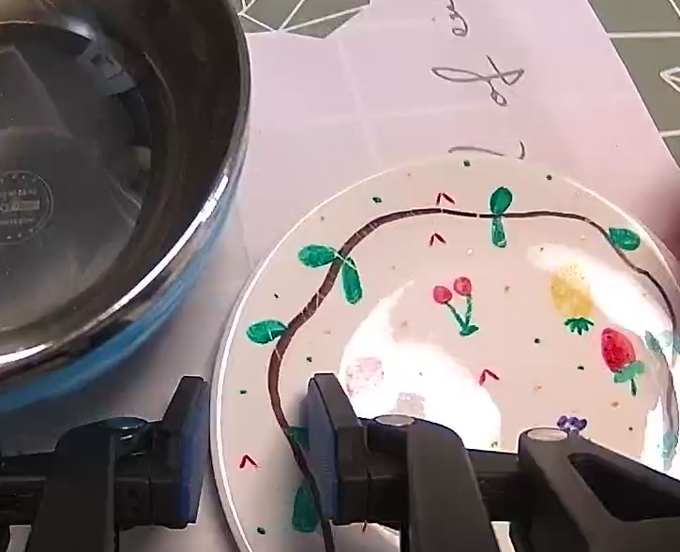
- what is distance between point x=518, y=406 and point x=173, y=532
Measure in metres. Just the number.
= 0.094
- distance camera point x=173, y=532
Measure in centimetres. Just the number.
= 16.1
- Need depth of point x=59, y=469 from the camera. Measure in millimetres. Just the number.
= 84
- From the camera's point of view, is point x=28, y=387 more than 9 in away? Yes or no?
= No.
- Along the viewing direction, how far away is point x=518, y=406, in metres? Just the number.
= 0.181
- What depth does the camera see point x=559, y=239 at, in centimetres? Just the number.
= 20.2
